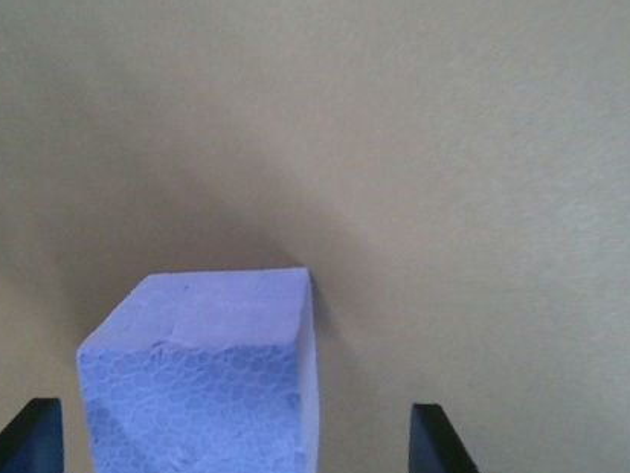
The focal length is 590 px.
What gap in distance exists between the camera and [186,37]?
18.7 cm

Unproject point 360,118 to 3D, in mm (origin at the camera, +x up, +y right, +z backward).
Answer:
(38, 15, -192)

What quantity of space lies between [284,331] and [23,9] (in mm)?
138

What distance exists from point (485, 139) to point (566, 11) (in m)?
0.045

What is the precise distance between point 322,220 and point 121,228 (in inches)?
2.79

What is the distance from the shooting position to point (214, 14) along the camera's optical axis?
18.5cm

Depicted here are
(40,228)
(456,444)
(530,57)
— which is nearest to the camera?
(456,444)

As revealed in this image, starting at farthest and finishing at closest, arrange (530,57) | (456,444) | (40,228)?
(40,228) > (530,57) > (456,444)

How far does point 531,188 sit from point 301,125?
0.077m

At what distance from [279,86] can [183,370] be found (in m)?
0.096

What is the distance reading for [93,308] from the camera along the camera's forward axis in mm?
213

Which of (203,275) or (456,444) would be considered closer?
(456,444)

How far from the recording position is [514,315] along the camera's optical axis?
8.14 inches

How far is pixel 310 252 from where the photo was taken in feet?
0.669

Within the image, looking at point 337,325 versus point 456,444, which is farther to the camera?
point 337,325

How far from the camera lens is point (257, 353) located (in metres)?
0.143

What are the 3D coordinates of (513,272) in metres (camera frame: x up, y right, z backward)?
(-0.012, 0.066, -0.203)

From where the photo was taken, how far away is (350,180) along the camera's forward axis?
19.7 cm

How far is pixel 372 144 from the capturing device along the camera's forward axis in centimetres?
19.4

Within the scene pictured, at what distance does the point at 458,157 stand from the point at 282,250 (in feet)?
0.216

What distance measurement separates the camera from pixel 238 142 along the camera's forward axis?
0.195 m

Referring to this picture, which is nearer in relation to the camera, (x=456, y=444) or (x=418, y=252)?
(x=456, y=444)

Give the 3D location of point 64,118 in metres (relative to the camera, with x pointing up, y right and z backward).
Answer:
(0.040, -0.086, -0.195)
